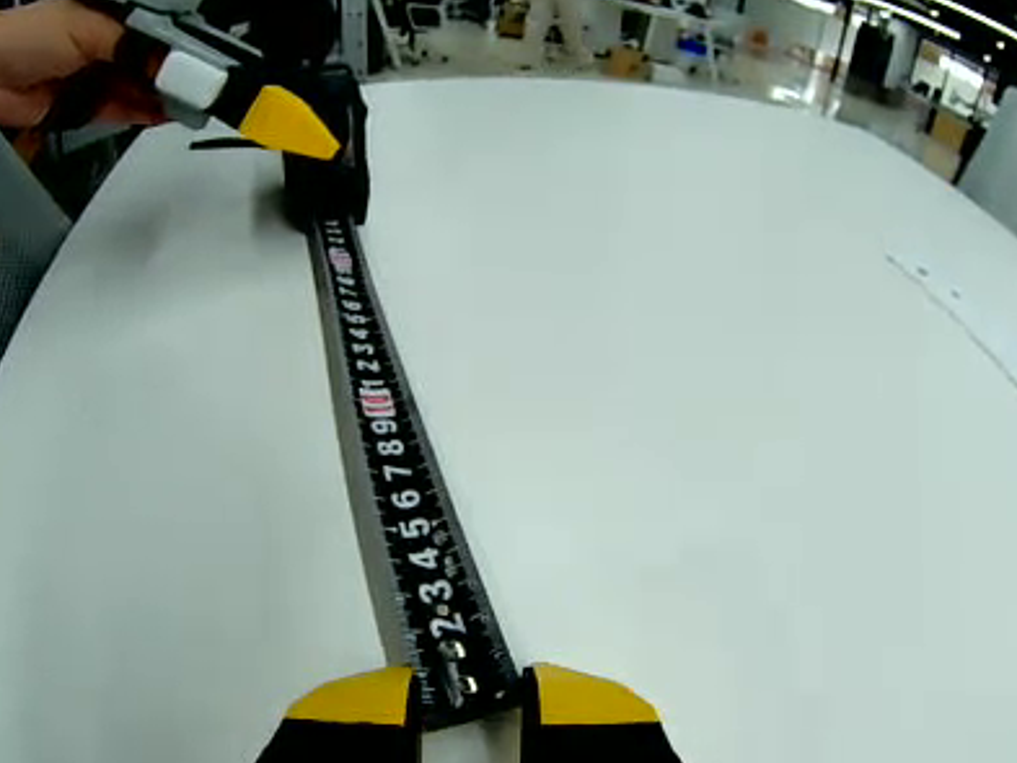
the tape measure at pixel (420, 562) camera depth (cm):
14.4
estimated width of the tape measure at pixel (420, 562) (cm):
2.8
